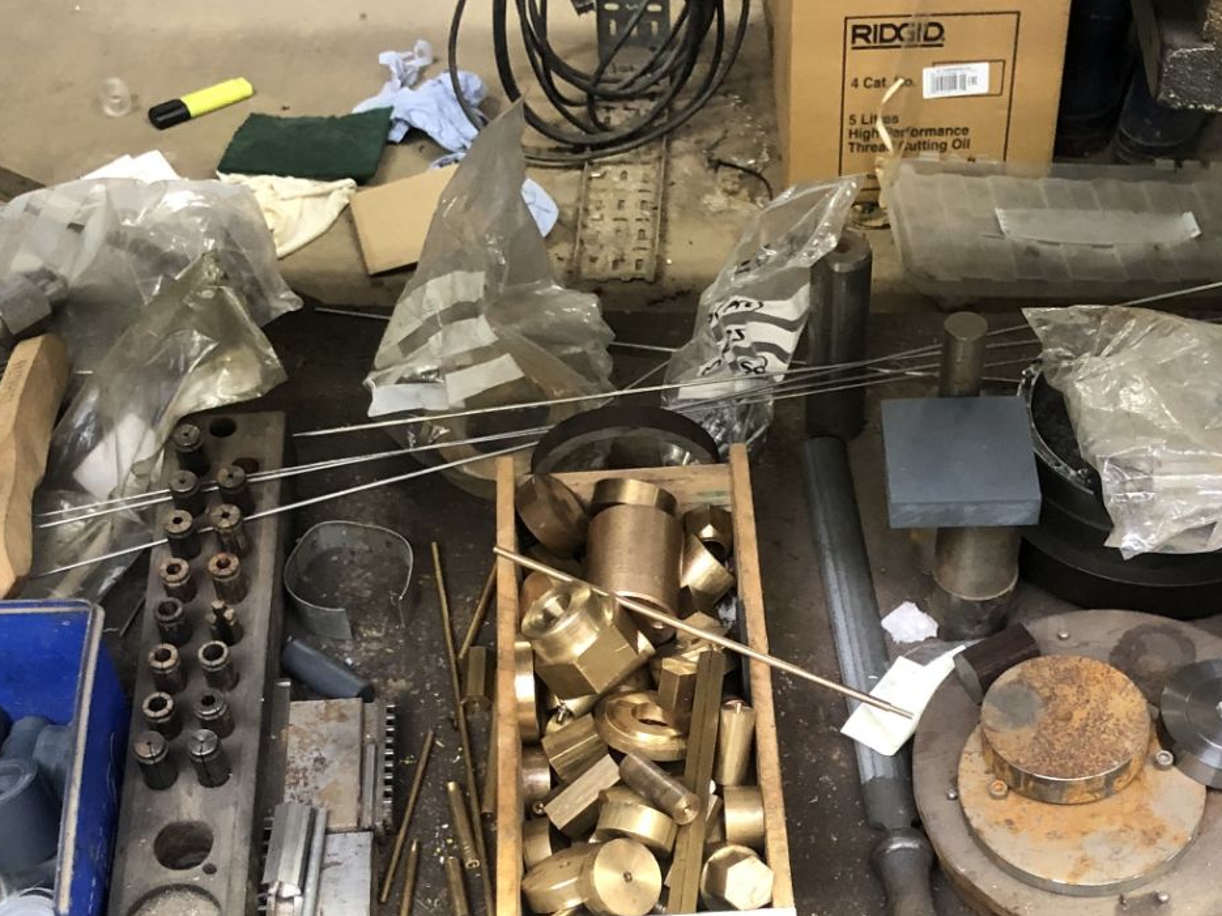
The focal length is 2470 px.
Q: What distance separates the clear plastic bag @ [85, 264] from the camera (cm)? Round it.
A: 213
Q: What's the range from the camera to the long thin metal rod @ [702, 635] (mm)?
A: 1678
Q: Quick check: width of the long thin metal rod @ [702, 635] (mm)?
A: 7
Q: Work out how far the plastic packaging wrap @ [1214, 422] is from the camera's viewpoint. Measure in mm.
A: 1775
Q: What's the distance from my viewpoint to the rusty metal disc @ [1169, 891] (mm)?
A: 1638
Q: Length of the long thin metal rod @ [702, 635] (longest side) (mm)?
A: 308
